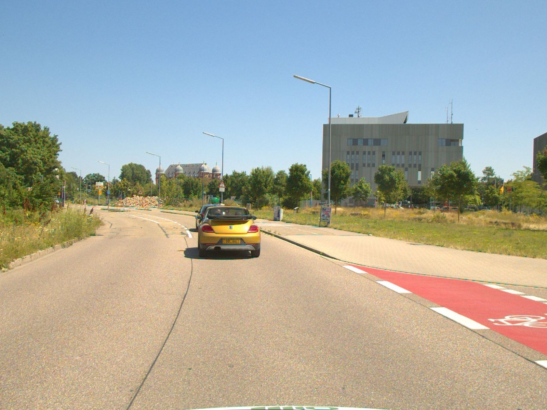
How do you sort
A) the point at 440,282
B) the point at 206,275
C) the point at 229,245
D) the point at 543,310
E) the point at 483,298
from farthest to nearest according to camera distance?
the point at 229,245 > the point at 206,275 > the point at 440,282 > the point at 483,298 > the point at 543,310

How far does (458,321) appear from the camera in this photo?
7579 millimetres

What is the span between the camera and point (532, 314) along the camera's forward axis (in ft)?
26.3

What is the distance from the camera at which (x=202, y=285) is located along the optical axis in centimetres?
1077

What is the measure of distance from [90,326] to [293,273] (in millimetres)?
6145

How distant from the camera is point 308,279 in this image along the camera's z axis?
38.0 feet

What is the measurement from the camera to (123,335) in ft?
21.3

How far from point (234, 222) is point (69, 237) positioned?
28.6 feet

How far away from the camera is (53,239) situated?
58.6 ft

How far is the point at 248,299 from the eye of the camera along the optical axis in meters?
9.14

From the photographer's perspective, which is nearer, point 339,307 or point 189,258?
point 339,307

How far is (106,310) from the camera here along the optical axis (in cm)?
810

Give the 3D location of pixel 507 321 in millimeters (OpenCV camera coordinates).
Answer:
(3139, 1486, 7458)

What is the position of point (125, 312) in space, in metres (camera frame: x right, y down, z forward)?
(-2.13, 1.48, 7.93)

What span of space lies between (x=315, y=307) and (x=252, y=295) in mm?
1403

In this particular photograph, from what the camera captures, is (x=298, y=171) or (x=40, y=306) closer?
(x=40, y=306)

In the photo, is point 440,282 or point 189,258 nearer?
point 440,282

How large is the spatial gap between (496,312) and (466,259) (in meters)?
7.32

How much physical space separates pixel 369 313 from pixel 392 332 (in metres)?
1.23

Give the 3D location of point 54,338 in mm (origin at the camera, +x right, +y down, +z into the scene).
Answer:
(-2544, 1479, 6381)

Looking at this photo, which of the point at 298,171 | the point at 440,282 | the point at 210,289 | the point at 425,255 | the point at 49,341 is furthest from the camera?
the point at 298,171

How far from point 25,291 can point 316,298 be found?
5216 millimetres

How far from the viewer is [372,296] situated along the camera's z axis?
9.66 m
